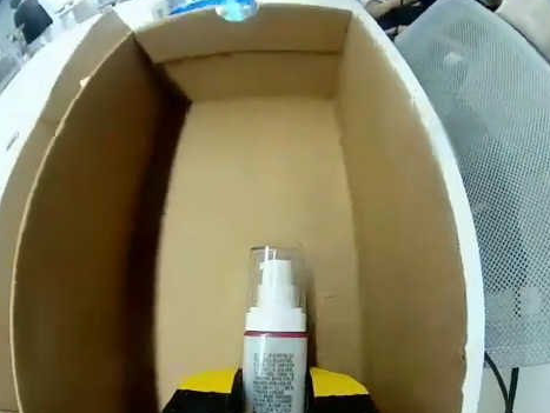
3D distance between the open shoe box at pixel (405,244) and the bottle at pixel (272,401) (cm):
8
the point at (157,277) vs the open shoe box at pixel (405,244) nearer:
open shoe box at pixel (405,244)
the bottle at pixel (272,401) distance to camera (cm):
8
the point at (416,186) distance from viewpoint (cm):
8
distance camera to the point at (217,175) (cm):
17
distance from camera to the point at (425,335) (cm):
7
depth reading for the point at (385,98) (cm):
10
